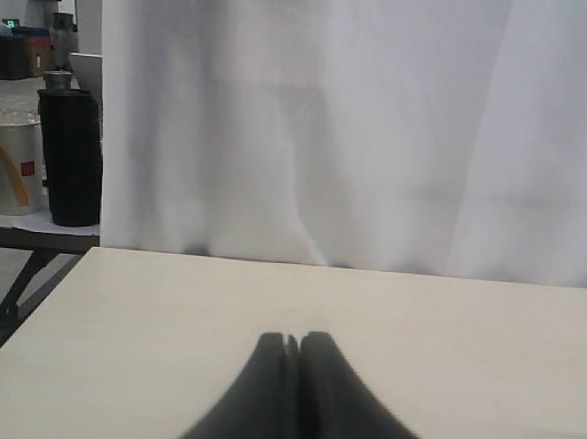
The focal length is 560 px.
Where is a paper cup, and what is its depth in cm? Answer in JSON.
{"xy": [10, 145], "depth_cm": 77.0}
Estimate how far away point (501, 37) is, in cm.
60.4
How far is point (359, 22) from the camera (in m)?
0.593
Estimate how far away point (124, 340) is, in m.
0.524
